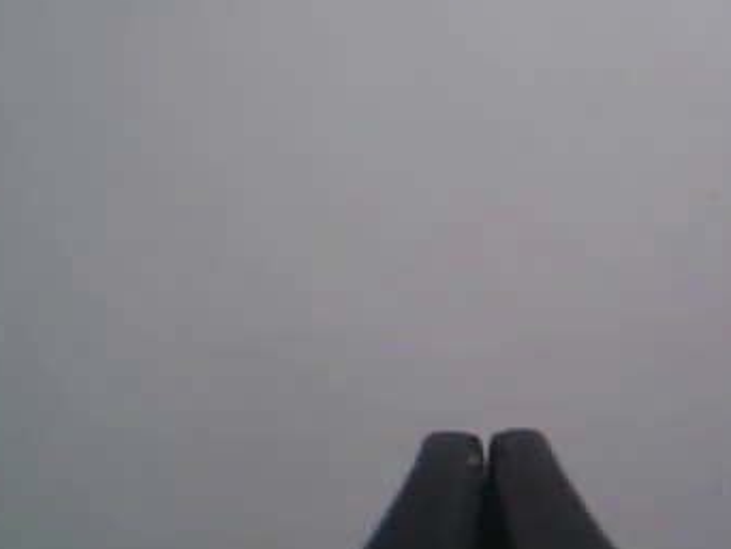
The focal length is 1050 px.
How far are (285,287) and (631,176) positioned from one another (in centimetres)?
18.5

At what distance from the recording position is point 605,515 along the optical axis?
56.9cm

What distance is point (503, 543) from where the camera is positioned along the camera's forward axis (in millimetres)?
95

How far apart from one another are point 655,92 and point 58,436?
356 millimetres

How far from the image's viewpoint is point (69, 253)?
21.82 inches

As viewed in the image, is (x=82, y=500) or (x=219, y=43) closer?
(x=219, y=43)

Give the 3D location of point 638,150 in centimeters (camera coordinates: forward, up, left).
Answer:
(51.2, 6.2, -13.5)

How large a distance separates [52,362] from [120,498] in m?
0.08

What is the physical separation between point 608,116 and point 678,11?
0.199 ft

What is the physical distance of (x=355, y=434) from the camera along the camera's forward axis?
56.7 centimetres

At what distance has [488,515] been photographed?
0.327 ft

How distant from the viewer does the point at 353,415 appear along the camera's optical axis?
1.851ft

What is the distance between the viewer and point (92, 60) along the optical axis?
52.9 centimetres

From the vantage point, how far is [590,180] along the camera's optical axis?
518 mm

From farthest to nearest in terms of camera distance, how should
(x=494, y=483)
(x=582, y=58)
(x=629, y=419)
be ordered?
(x=629, y=419) > (x=582, y=58) > (x=494, y=483)

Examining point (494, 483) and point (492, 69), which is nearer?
point (494, 483)

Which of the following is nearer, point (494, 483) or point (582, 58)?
point (494, 483)

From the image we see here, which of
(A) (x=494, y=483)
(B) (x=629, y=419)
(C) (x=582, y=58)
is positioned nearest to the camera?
(A) (x=494, y=483)

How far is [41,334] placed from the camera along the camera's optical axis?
56.8 centimetres

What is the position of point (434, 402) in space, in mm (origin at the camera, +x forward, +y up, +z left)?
(558, -67, -37)

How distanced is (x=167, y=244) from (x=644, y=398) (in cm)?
25.9

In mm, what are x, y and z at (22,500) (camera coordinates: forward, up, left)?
(596, -119, 180)

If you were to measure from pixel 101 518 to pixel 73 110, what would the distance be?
219 millimetres
